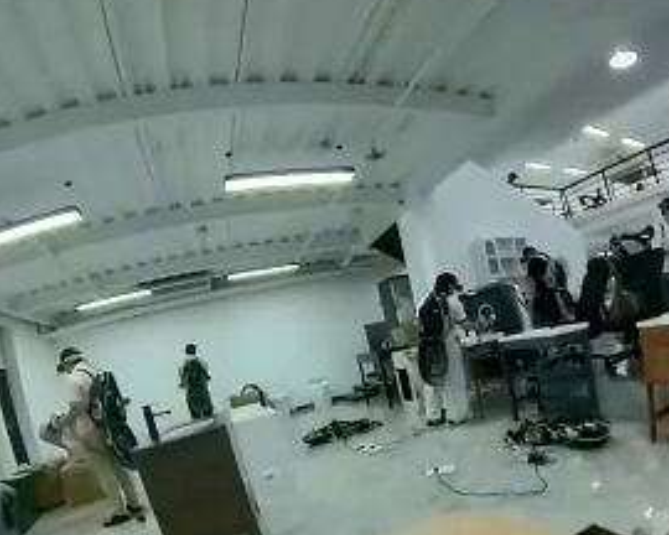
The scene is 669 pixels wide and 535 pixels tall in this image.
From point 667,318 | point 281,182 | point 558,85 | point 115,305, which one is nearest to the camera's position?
point 667,318

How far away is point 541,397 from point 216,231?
4.034 m

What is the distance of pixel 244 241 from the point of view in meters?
5.227

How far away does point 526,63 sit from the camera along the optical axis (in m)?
2.635

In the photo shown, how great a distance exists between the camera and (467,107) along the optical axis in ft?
9.767

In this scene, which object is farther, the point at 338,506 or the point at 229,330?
the point at 229,330

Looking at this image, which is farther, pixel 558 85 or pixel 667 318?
pixel 558 85

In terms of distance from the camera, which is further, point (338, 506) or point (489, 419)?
point (489, 419)

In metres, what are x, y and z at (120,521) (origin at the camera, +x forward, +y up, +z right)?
(2.486, -1.942, -1.903)

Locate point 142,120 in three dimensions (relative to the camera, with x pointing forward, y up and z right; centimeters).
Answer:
(230.8, 94.4, -116.7)

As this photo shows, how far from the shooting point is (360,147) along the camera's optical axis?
3664 mm

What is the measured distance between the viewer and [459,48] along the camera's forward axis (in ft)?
8.126

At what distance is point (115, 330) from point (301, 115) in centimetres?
387.7

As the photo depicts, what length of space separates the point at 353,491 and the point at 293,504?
0.429 meters

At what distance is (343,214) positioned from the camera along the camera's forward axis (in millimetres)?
5060

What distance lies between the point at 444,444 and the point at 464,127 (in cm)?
280.9

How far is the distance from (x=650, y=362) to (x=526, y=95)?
2.240m

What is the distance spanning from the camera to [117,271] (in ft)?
16.126

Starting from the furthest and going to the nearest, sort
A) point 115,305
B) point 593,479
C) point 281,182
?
point 115,305, point 281,182, point 593,479

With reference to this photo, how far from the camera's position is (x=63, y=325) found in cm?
481.8

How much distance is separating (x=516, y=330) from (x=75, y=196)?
439.6 centimetres

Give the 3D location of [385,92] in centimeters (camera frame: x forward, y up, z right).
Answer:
(278.7, 128.8, 33.5)

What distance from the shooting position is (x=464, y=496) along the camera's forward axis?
5.375 feet
